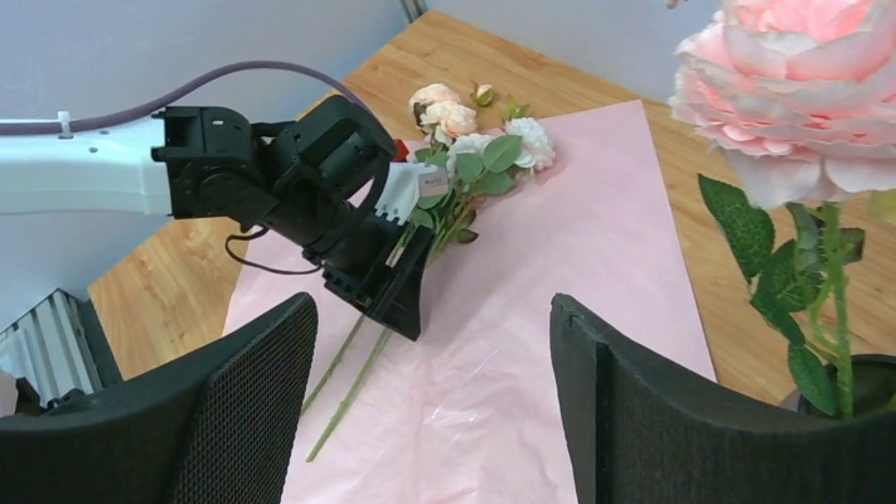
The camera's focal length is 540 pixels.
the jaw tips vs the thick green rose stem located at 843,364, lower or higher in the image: higher
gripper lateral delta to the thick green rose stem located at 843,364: 177 mm right
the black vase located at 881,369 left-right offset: 204 mm right
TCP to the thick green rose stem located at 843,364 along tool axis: 29 mm
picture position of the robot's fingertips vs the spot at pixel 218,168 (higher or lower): lower
